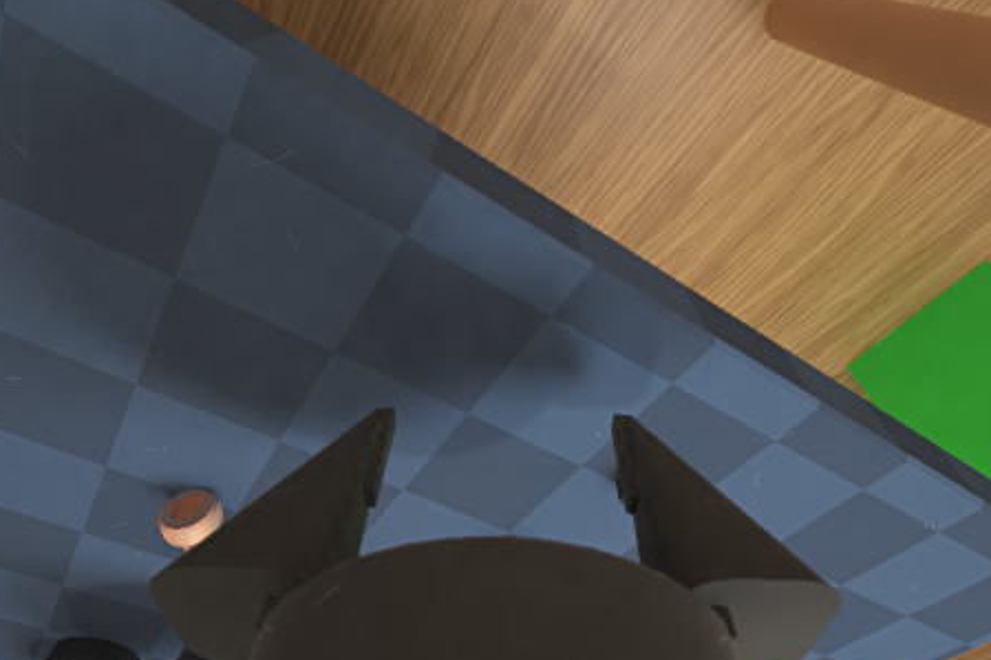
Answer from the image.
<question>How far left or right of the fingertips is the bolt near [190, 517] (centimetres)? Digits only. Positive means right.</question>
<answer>-11.0</answer>
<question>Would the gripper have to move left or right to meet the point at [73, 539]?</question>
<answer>left</answer>
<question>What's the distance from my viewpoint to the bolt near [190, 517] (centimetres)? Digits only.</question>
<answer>19.0</answer>
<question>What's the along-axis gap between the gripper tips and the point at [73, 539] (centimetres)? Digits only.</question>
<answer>1.6</answer>
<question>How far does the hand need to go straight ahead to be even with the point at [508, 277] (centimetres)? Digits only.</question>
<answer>1.8</answer>
